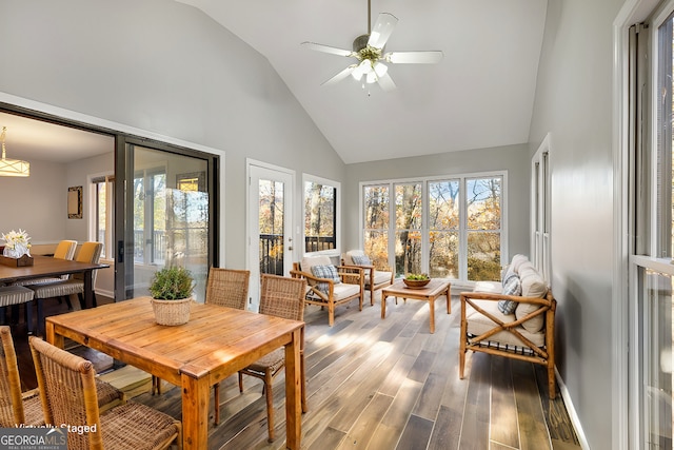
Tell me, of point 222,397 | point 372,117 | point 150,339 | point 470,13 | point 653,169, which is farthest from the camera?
point 372,117

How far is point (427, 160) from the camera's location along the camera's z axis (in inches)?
242

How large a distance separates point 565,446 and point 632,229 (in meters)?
1.36

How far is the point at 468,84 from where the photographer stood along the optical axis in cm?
452

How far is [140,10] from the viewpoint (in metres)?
3.00

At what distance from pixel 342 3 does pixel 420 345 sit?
3819mm

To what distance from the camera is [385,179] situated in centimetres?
657

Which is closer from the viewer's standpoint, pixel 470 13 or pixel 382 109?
pixel 470 13

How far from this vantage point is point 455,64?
4.25 meters

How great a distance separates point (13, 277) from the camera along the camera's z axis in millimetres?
3035

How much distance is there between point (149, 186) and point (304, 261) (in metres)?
2.17

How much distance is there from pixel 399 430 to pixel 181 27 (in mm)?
4220

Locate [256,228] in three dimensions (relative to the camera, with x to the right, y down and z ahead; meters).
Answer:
(-1.17, 0.05, 4.58)

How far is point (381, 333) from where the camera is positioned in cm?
362

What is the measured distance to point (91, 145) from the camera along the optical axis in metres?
5.17

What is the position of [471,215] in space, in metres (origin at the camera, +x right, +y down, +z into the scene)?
(2.47, -0.17, 5.82)

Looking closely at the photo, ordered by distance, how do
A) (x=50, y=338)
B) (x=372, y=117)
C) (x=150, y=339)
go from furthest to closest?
(x=372, y=117) → (x=50, y=338) → (x=150, y=339)

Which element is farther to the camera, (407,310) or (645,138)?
(407,310)

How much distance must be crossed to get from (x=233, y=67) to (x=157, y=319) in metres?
3.43

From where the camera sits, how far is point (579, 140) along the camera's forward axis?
2021 mm

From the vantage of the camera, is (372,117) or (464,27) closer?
(464,27)

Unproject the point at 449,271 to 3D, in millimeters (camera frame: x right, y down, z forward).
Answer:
(2135, 882, 6008)

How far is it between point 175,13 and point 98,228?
453 centimetres
